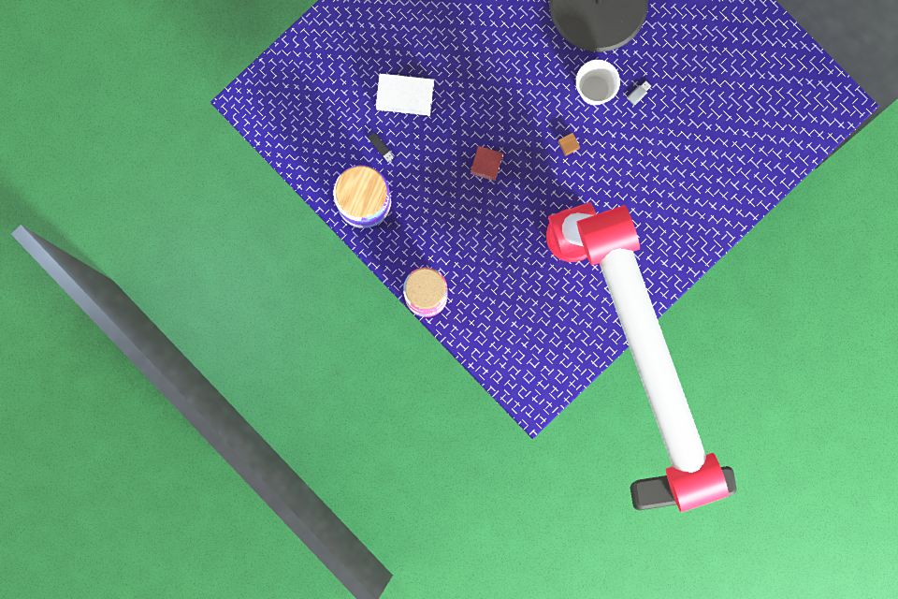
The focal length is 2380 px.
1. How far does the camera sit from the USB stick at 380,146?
approximately 3.81 meters
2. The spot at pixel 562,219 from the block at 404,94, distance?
approximately 0.34 meters
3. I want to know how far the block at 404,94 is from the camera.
approximately 3.78 meters
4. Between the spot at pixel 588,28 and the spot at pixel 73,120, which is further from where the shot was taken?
the spot at pixel 73,120
